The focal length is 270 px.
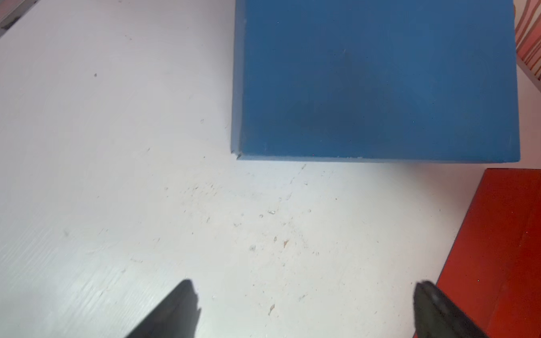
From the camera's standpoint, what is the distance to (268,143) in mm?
177

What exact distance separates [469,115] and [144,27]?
12.07 inches

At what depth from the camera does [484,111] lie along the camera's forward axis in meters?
0.208

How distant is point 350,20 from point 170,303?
0.191 m

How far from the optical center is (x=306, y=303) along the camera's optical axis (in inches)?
11.94

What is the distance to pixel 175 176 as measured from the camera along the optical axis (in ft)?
0.897

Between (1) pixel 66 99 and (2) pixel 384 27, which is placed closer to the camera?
(2) pixel 384 27

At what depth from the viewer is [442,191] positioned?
0.343 meters

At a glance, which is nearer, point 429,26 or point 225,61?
point 429,26

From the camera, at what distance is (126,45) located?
0.262 m

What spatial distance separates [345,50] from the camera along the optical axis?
0.605ft

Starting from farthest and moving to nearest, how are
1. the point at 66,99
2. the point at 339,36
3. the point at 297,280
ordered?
1. the point at 297,280
2. the point at 66,99
3. the point at 339,36

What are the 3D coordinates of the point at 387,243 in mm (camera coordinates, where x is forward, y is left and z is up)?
(325, -146, -85)

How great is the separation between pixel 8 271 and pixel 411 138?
1.104 ft

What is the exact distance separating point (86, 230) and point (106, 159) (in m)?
0.060

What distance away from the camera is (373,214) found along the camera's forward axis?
32.1cm

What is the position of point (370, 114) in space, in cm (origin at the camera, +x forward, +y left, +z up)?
(18.9, -7.4, 3.8)

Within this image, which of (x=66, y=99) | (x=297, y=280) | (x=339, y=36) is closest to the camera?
(x=339, y=36)

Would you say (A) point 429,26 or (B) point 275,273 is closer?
(A) point 429,26

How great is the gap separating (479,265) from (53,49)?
49.1 centimetres

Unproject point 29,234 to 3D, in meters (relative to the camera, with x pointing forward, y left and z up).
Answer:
(0.252, 0.196, -0.049)

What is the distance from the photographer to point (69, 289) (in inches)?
10.20

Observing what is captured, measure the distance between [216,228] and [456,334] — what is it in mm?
236
